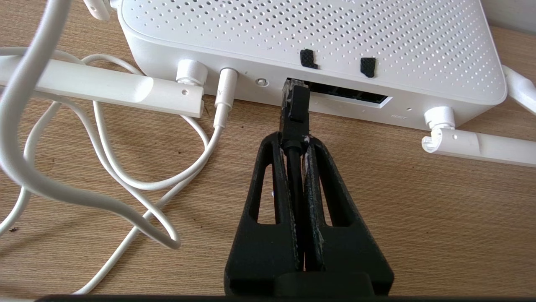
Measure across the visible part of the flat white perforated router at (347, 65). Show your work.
Real size ≈ 17.9 cm
Endpoints: (137, 65), (501, 65)
Size in the image = 501 − 137 = 364 px
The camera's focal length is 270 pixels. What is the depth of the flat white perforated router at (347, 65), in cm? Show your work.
Distance = focal length × real size / size in the image = 270 × 17.9 / 364 = 13.3 cm
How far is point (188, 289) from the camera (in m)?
0.11
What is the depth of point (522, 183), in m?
0.16
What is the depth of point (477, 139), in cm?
13.2
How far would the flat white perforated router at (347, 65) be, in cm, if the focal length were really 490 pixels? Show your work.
Distance = focal length × real size / size in the image = 490 × 17.9 / 364 = 24.1 cm
